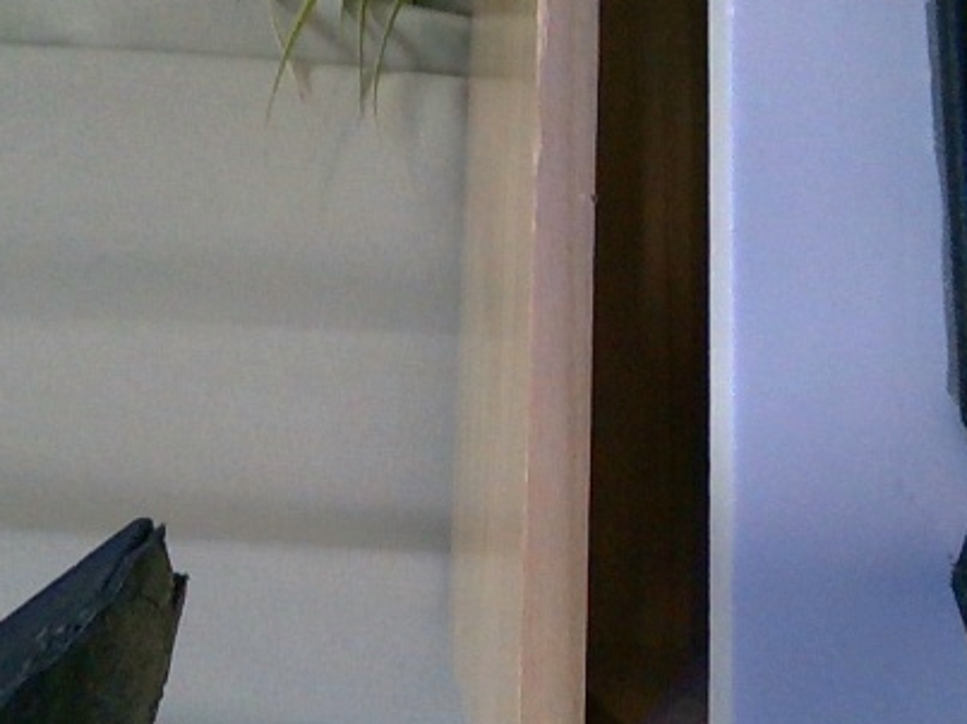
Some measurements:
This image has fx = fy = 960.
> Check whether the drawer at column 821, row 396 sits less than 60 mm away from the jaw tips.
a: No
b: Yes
b
